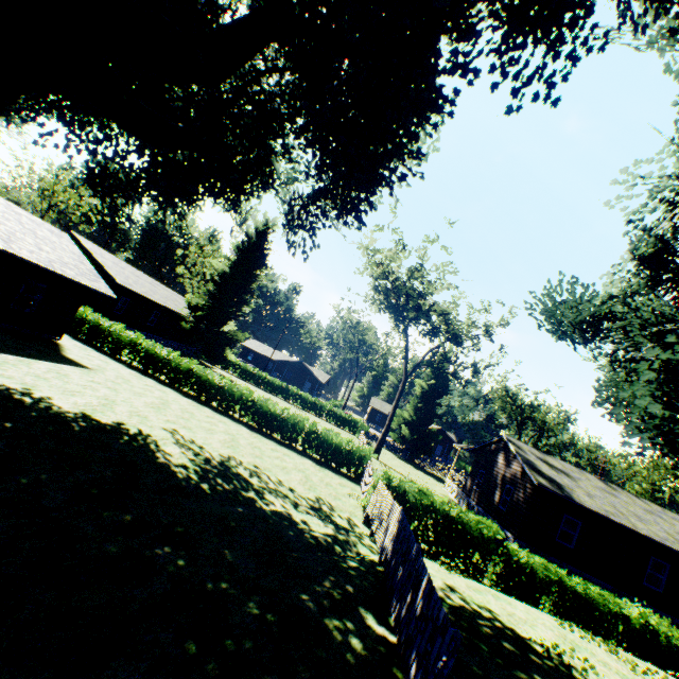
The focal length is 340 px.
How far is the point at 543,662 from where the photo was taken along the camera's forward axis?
6555 mm

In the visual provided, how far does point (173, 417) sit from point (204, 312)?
24441 mm

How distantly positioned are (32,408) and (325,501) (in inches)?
410

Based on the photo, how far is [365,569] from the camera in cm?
770

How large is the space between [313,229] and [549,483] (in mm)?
19208

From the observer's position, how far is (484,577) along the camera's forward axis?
1384cm

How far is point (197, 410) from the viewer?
18.9 m

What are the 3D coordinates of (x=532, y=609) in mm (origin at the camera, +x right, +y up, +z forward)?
(5574, -7816, 9828)

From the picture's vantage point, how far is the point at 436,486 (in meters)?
33.8

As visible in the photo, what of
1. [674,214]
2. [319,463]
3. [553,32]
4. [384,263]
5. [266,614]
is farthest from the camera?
[384,263]

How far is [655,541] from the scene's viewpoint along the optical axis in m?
18.2

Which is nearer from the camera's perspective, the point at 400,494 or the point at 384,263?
the point at 400,494

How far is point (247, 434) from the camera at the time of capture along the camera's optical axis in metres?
18.8

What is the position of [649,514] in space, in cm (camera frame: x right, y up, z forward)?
(1987, -1117, 2173)

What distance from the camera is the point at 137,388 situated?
17.3 m

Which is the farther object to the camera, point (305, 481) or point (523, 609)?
point (305, 481)

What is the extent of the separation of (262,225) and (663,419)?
39291 millimetres

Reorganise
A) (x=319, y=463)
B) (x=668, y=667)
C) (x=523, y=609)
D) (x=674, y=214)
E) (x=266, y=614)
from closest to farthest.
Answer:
1. (x=266, y=614)
2. (x=523, y=609)
3. (x=668, y=667)
4. (x=674, y=214)
5. (x=319, y=463)

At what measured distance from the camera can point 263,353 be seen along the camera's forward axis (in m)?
77.4

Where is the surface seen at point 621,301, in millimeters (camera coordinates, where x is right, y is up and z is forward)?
(14105, 1886, 17000)

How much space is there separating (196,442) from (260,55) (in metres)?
16.8

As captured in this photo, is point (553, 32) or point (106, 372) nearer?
point (553, 32)

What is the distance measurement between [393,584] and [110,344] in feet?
76.4
